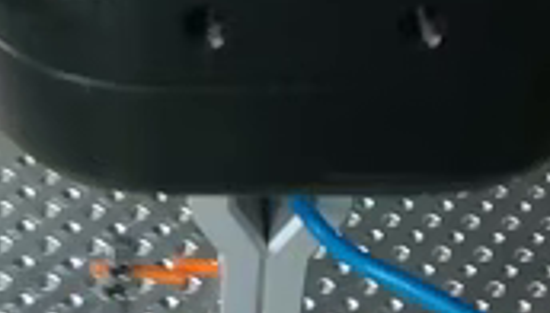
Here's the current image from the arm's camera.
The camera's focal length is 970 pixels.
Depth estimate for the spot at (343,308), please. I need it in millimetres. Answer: 418mm
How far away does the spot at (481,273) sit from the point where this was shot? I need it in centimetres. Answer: 45.0cm
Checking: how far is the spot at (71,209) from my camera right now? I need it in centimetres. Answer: 42.5cm
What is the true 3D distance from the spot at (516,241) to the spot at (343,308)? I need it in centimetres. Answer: 10.1cm
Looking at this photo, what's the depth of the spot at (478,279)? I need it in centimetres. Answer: 44.6cm
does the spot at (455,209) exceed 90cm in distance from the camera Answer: no
